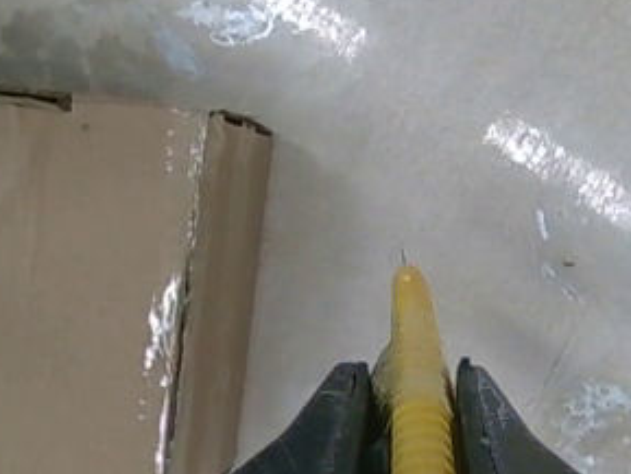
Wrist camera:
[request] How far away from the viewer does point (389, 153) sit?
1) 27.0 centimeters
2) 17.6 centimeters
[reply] 1
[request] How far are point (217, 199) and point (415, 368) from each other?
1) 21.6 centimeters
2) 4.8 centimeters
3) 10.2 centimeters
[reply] 3
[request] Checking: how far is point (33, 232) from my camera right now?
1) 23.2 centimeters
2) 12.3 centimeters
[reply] 1
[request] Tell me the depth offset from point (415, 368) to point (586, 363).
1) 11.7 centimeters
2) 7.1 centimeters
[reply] 1
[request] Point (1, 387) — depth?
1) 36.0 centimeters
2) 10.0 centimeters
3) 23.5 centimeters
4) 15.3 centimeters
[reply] 3
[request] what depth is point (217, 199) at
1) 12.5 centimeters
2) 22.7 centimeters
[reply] 2
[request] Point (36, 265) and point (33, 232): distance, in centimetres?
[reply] 0.8 centimeters.
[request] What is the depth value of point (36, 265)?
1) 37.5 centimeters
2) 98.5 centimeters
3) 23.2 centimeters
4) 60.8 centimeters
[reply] 3
